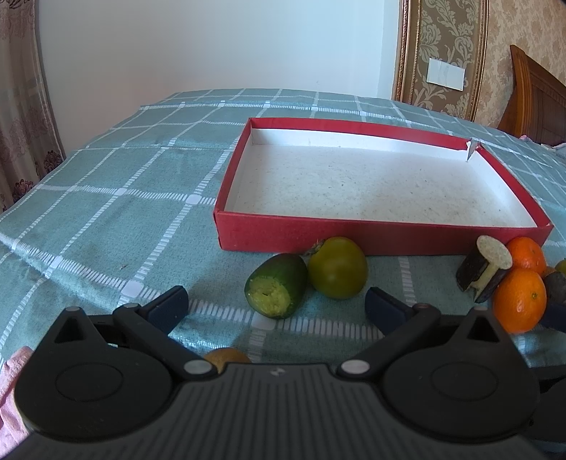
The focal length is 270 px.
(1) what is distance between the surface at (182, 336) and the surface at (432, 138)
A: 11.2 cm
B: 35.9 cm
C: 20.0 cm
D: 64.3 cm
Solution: B
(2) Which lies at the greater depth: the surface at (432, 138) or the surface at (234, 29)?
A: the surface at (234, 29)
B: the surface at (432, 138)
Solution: A
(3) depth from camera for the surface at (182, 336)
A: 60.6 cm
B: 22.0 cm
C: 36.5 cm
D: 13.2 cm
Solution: D
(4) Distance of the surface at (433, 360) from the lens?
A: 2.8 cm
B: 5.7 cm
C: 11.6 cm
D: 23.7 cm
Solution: B
